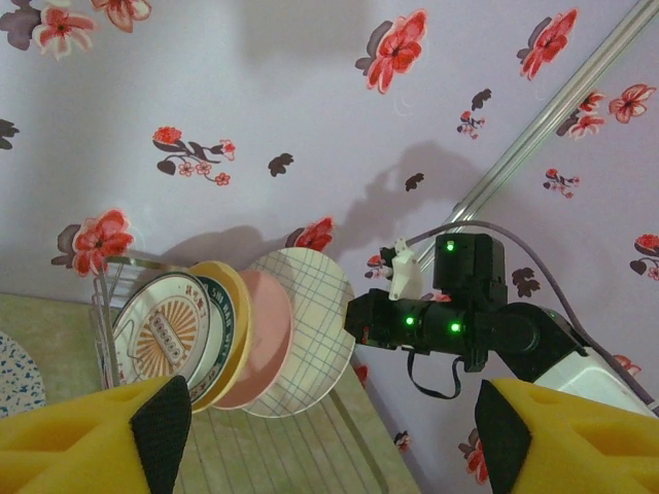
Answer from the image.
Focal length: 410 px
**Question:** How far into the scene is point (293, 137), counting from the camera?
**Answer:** Close to 586 millimeters.

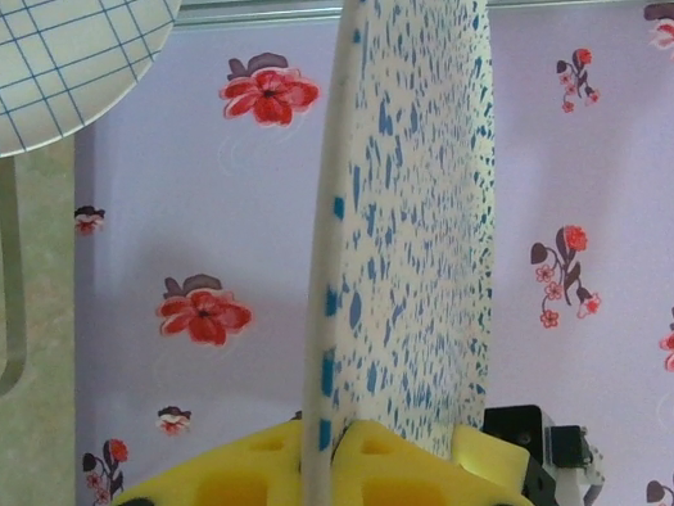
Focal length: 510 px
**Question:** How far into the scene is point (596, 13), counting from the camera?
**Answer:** Close to 563 millimeters.

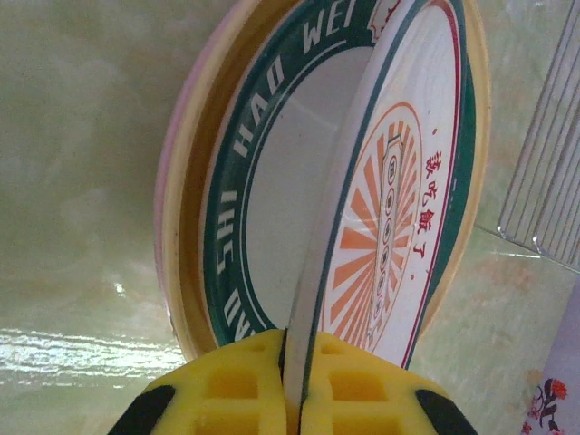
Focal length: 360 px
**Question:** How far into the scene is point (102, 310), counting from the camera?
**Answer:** Close to 121 millimeters.

